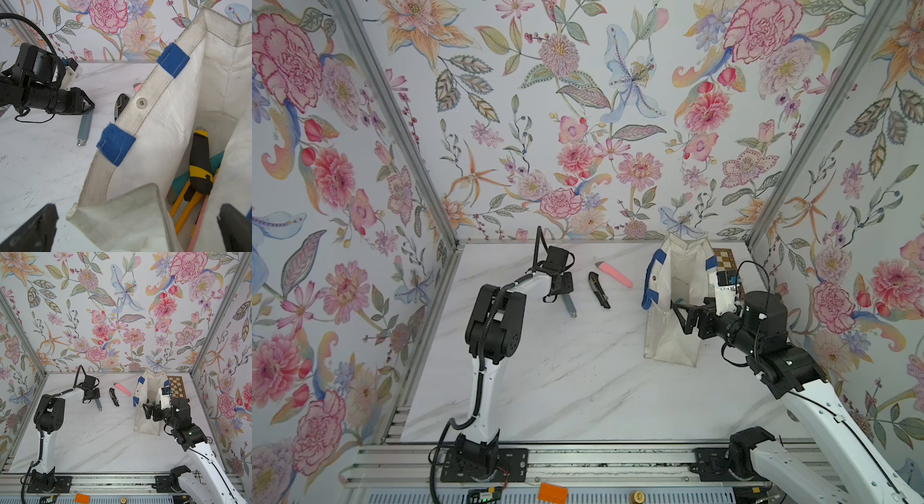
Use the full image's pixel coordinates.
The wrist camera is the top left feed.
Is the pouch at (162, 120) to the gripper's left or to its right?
right
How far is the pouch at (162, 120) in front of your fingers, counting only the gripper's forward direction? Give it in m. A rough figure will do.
0.14 metres
